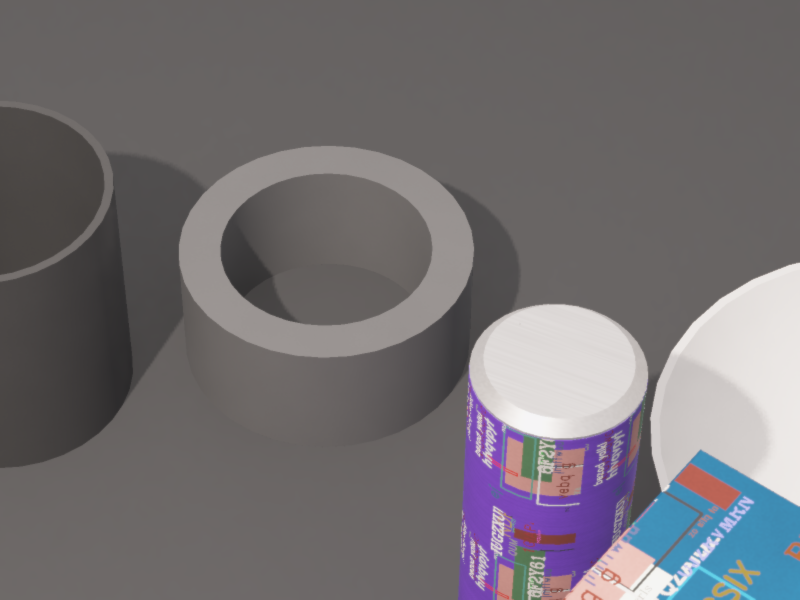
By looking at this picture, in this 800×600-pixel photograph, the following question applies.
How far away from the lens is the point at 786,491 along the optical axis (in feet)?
2.783

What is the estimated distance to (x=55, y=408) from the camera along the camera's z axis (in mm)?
843

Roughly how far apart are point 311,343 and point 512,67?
218mm

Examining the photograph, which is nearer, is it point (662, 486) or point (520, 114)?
point (662, 486)

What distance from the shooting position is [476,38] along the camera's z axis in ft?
3.339

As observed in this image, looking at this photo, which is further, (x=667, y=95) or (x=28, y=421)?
(x=667, y=95)

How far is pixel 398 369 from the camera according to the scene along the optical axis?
33.27 inches

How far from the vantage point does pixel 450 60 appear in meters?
1.008

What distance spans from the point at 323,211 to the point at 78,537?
15.8 cm

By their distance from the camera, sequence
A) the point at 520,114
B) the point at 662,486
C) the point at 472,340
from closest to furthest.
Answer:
the point at 662,486, the point at 472,340, the point at 520,114

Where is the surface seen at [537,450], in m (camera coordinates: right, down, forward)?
(0.040, 0.044, 0.706)

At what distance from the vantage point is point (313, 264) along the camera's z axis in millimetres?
927

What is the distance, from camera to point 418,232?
88.7 centimetres

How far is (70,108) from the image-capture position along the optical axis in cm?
98.6

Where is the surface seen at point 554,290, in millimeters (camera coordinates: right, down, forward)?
(59, -4, 919)

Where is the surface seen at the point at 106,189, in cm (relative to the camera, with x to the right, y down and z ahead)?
(-9.9, -3.7, 81.9)

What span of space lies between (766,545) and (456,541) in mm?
263

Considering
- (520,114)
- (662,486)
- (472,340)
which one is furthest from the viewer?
(520,114)

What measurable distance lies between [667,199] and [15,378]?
27.7cm

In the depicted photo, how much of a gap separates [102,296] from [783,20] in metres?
0.351

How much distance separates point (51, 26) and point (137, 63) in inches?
1.75

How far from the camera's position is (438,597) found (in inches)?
32.31
